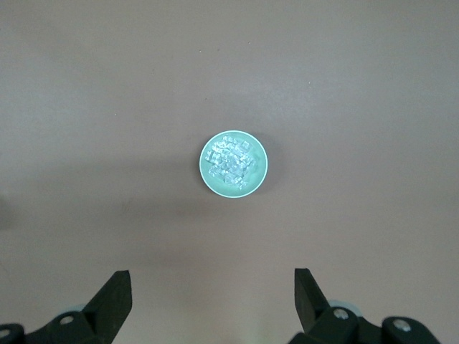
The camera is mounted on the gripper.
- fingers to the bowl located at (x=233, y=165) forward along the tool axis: 416 millimetres
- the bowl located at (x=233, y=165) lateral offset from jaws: 20 millimetres right
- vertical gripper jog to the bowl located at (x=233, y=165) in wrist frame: 28 millimetres up
